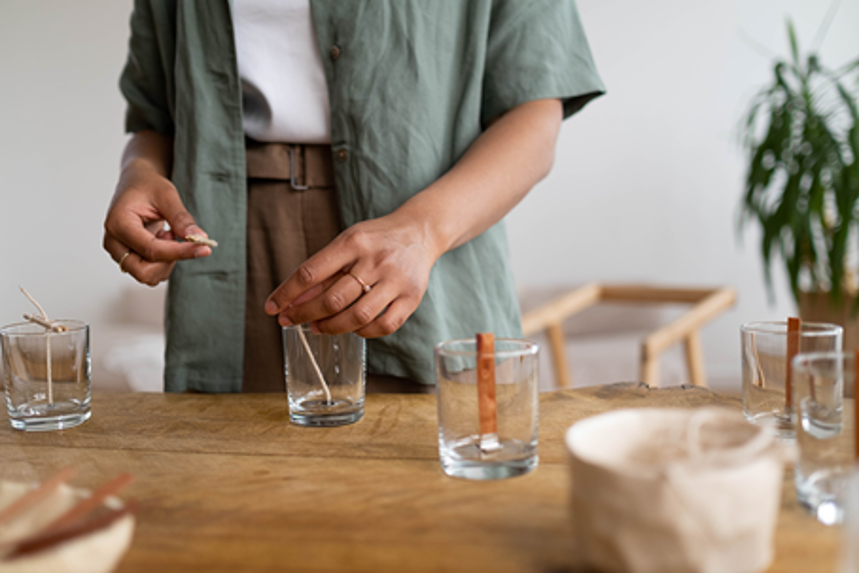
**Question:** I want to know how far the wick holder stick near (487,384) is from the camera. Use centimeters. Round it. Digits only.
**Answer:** 84

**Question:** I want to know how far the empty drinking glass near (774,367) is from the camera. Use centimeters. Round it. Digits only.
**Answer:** 90

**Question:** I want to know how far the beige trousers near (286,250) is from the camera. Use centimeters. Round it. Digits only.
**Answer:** 121

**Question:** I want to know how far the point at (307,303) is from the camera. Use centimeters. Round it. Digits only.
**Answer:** 94

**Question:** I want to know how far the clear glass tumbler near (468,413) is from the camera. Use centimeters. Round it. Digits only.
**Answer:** 85

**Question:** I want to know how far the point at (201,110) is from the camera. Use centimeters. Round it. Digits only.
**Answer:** 119

